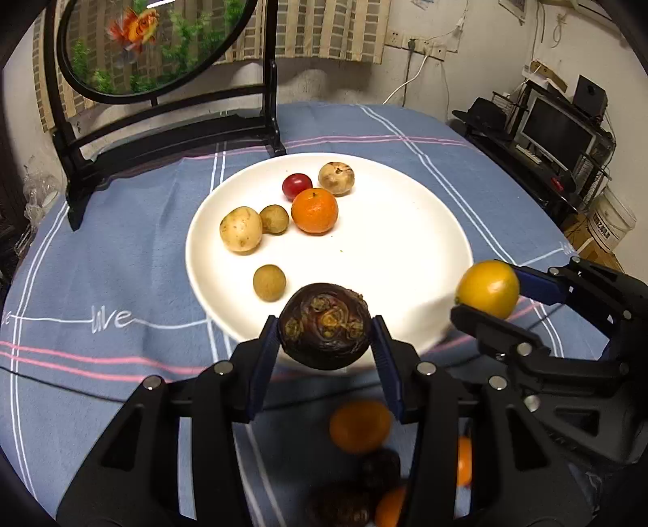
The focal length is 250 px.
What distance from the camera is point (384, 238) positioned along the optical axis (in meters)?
0.242

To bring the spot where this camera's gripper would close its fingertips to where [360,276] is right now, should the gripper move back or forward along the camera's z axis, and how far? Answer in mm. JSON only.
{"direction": "forward", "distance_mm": 80}

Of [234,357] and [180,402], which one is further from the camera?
[234,357]

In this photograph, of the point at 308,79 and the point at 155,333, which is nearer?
the point at 155,333

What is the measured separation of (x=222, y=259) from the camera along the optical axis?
20.1 centimetres

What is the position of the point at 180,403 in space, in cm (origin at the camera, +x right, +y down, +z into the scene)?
(-4.7, 4.9, 6.2)

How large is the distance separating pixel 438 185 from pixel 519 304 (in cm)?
19.3

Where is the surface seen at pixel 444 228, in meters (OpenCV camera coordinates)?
(0.124, -0.030, 0.233)

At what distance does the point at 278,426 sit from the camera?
13.2 centimetres

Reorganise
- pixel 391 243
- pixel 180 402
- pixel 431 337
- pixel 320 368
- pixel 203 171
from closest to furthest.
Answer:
pixel 180 402 < pixel 320 368 < pixel 431 337 < pixel 391 243 < pixel 203 171

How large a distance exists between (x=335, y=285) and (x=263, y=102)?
1.061 feet

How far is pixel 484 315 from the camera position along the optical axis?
103 mm

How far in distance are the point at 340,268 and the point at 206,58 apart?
0.318m

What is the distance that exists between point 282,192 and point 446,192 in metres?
0.218

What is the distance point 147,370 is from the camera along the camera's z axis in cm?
12.8

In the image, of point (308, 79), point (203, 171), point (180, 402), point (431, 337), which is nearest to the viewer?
point (180, 402)

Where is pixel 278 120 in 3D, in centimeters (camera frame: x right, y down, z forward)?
(-8.5, -25.8, 41.4)

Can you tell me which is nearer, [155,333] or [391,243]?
[155,333]

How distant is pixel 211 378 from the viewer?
69 mm

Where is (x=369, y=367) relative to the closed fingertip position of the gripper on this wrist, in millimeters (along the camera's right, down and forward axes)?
(27, 30, 4)

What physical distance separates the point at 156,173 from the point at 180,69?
0.159 m

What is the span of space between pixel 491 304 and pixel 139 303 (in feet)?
0.844

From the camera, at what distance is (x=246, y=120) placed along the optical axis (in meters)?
0.317

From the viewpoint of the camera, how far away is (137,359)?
0.131 m

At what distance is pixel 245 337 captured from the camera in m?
0.139

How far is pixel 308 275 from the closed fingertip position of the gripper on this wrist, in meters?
0.079

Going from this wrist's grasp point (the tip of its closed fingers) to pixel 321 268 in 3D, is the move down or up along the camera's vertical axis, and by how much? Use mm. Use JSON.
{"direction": "up", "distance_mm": 25}
